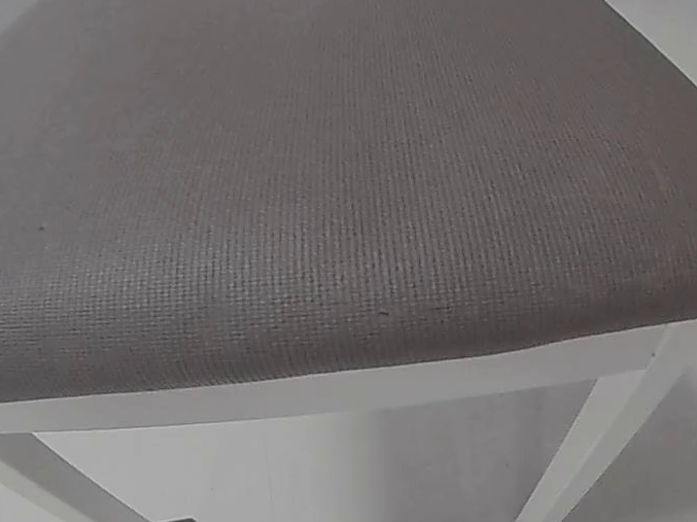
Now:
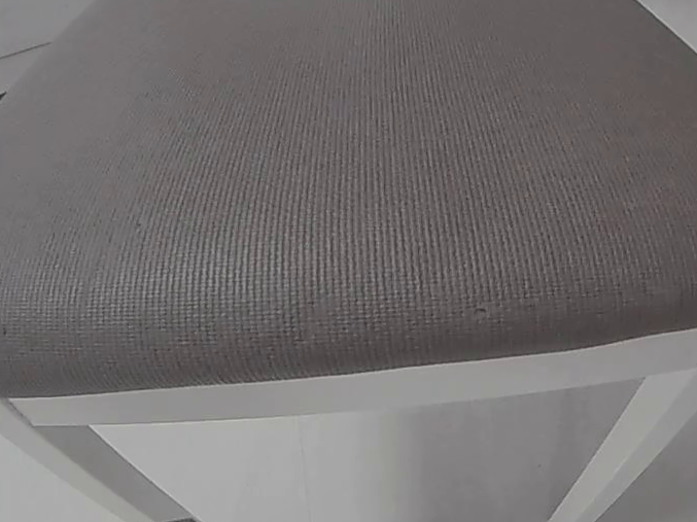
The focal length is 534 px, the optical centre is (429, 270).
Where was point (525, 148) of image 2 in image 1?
[447, 139]
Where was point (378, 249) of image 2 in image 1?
[277, 250]
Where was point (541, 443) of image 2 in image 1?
[507, 442]
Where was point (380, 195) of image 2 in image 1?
[287, 192]
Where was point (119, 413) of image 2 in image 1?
[44, 421]
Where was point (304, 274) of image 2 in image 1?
[199, 277]
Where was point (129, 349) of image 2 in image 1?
[26, 357]
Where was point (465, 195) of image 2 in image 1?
[377, 190]
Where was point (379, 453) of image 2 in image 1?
[342, 455]
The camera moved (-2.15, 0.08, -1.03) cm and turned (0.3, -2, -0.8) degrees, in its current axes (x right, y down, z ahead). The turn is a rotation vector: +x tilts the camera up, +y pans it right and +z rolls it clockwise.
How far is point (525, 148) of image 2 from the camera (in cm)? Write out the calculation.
Same point in image 1: (447, 139)
Lens distortion: small
Without the rotation = (447, 139) rotated by (-0.3, 2, 0.8) degrees = (467, 142)
Shift in x = 467 - 525 = -58 px
Pixels from centre = 467 - 429 = 38 px
Depth = (focal length * move right - pixels from centre * move ahead) / shift = (534 * (-2.15) - 38 * (-1.03)) / (-58) = (-1148.1 - (-39.14)) / (-58) = -1108.96 / (-58) = 19.1 cm
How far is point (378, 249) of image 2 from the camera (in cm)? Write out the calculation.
Same point in image 1: (277, 250)
Lens distortion: small
Without the rotation = (277, 250) rotated by (-0.3, 2, 0.8) degrees = (297, 251)
Shift in x = 297 - 378 = -81 px
Pixels from centre = 297 - 429 = -132 px
Depth = (focal length * move right - pixels from centre * move ahead) / shift = (534 * (-2.15) - (-132) * (-1.03)) / (-81) = (-1148.1 - 135.96) / (-81) = -1284.06 / (-81) = 15.9 cm
